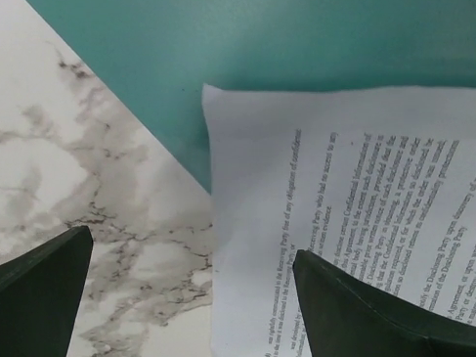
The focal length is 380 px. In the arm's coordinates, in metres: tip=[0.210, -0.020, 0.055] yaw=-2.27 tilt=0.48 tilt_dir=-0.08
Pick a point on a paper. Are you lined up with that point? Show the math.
Paper: at (388, 182)
Going straight down, the gripper lands at: (219, 199)
Offset right in the picture ≈ 0.075 m
Offset up in the picture ≈ 0.019 m
Picture right, in the arm's axes = (cos(yaw), sin(yaw)) = (cos(-2.27), sin(-2.27)) = (-0.644, -0.765)
Picture up, in the arm's axes = (-sin(yaw), cos(yaw)) = (0.765, -0.644)
Move = offset right · picture right + offset up · picture up = 0.075 · (-0.644, -0.765) + 0.019 · (0.765, -0.644) = (-0.034, -0.070) m
Target = tip + move = (0.210, -0.020) + (-0.034, -0.070) = (0.176, -0.090) m
Distance to move = √((-0.034)² + (-0.070)²) = 0.078 m
Lined up (within 0.02 m)? 0.078 ≥ 0.02, so no
